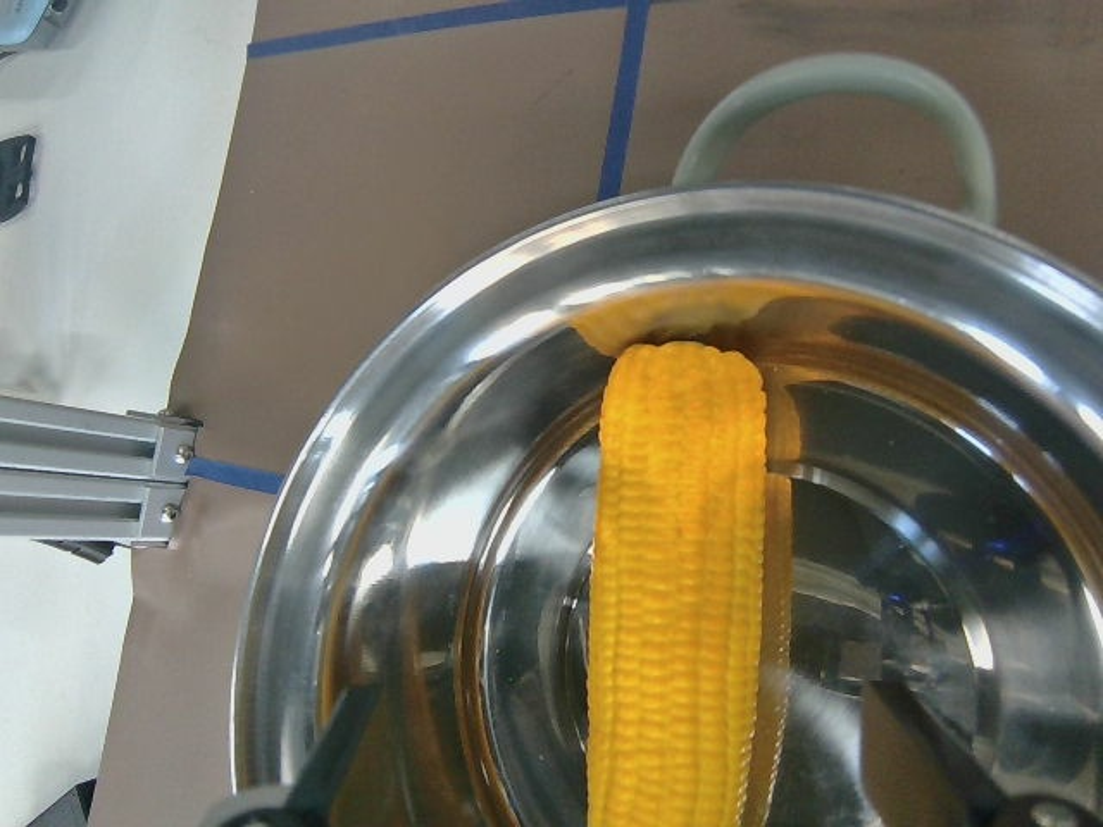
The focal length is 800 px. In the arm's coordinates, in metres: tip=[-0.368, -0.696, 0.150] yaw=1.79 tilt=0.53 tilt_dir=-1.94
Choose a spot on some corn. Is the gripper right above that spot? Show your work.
Corn: pixel (676, 586)
Where the gripper would land: (686, 671)
Offset right in the image ≈ -0.001 m
Offset up in the image ≈ 0.022 m
Image right, in the arm's axes = (cos(yaw), sin(yaw)) = (cos(1.79), sin(1.79)) = (-0.217, 0.976)
Image up, in the arm's axes = (-sin(yaw), cos(yaw)) = (-0.976, -0.217)
Move = offset right * image right + offset up * image up = -0.001 * (-0.217, 0.976) + 0.022 * (-0.976, -0.217) = (-0.021, -0.006) m
Target = tip + move = (-0.368, -0.696) + (-0.021, -0.006) = (-0.389, -0.702) m
Distance to move = sqrt((-0.021)^2 + (-0.006)^2) = 0.022 m
Lined up (within 0.02 m)? 0.022 >= 0.02, so no
